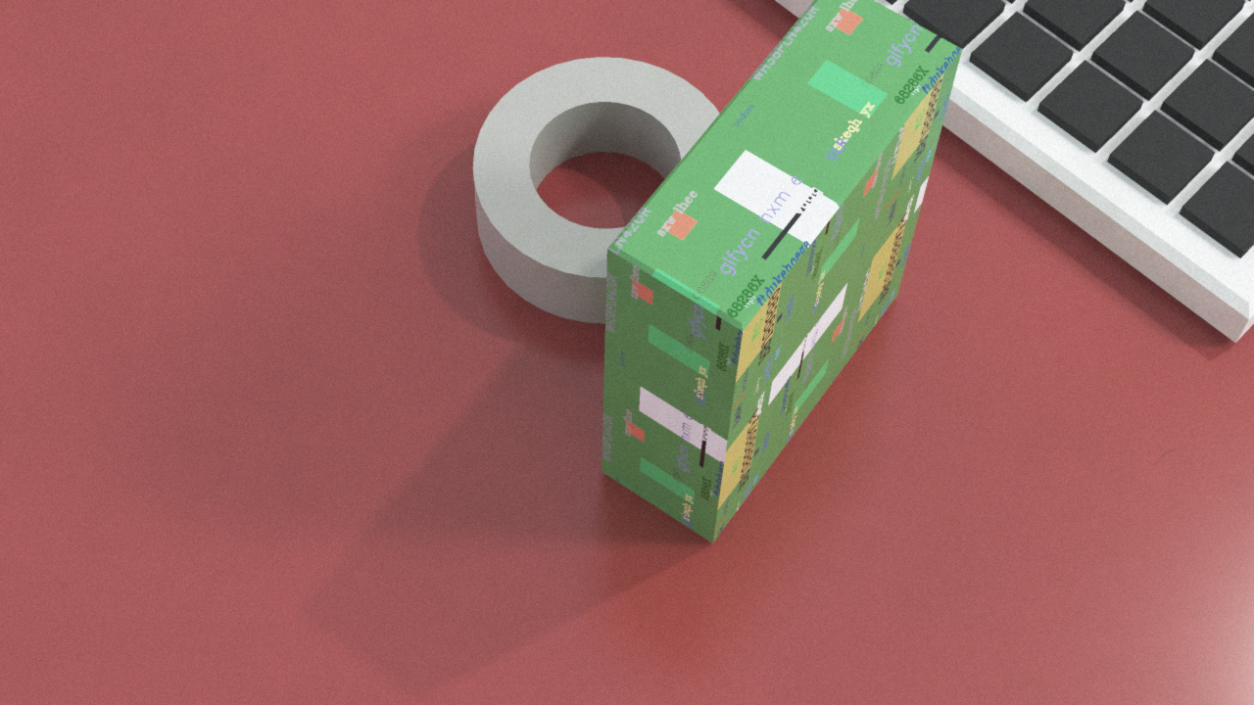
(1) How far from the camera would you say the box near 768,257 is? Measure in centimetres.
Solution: Depth: 35.3 cm.
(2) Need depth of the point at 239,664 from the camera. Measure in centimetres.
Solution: That's 40.9 cm.
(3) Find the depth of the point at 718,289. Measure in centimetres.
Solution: About 35.0 cm.
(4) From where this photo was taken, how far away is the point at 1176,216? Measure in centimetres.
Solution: Depth: 44.7 cm.
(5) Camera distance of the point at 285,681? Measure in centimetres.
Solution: Estimated at 40.8 cm.
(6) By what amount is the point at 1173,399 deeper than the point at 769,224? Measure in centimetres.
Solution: Around 8.6 cm, I think.
